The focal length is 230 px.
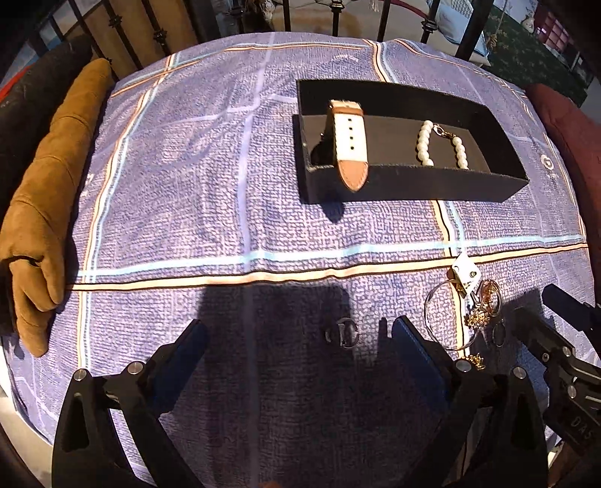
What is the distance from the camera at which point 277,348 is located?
0.125 metres

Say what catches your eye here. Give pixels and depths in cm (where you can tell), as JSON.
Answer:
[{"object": "small ring", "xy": [344, 332]}, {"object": "white-strapped watch", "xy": [349, 142], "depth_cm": 10.8}, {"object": "black tray", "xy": [413, 184], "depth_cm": 13.5}, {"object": "pearl bracelet", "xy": [443, 144]}, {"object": "blue plaid cloth", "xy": [225, 187], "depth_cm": 15.4}]

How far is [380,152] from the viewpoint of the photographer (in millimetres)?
169

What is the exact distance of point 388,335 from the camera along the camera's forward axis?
12.8cm

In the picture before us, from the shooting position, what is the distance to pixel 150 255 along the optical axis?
143 mm

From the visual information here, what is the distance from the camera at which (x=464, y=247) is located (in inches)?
5.73

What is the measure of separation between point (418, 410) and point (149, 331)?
18.7 cm

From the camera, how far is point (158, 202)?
0.505ft

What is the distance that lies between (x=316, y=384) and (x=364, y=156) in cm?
13.0

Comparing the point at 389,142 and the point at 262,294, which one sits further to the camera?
the point at 389,142

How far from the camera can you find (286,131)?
17.2 centimetres

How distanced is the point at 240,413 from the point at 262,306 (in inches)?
2.73

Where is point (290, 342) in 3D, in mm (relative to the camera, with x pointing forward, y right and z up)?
(127, -6, -52)

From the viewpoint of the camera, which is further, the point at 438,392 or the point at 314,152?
the point at 314,152

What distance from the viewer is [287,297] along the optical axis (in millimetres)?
135

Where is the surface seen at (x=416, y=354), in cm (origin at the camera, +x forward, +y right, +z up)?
(8.1, 4.9, -4.3)

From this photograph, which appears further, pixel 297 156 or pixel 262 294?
pixel 297 156

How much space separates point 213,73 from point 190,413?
1.114 feet
